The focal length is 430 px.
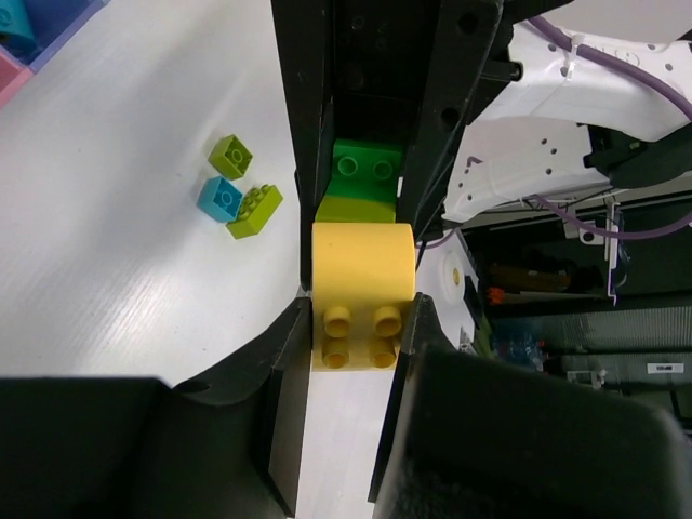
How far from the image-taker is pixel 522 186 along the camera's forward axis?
0.488 m

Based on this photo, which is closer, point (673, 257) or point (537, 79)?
point (537, 79)

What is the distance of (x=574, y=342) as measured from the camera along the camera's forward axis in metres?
4.328

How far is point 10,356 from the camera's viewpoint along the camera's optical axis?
263 mm

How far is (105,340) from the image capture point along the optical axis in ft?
1.029

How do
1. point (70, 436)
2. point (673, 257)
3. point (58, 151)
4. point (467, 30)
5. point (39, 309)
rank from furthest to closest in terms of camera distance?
point (673, 257) → point (58, 151) → point (39, 309) → point (467, 30) → point (70, 436)

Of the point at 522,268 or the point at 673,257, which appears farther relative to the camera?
the point at 522,268

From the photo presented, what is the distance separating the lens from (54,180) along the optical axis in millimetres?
298

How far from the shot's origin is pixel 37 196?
28.7 centimetres

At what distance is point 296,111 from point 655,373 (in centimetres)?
535.7

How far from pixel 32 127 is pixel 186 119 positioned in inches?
5.45

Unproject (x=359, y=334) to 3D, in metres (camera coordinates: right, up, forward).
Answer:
(0.004, -0.023, 0.141)

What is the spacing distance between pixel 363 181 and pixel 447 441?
16.6 centimetres

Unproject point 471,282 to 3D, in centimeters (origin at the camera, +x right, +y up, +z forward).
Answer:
(33.1, -5.1, 111.7)

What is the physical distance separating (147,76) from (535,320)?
4.478 metres

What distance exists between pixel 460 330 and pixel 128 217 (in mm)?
825

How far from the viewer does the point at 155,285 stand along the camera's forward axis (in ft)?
1.163

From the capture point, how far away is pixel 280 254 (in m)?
0.498

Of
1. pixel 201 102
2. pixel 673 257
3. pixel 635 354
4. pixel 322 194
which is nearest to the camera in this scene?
pixel 322 194

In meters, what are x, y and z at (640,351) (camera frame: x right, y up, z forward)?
(2.911, -0.875, 4.153)

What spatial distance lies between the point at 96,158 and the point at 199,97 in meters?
0.136

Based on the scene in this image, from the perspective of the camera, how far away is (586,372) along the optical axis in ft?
15.054

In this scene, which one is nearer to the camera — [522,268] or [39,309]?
[39,309]
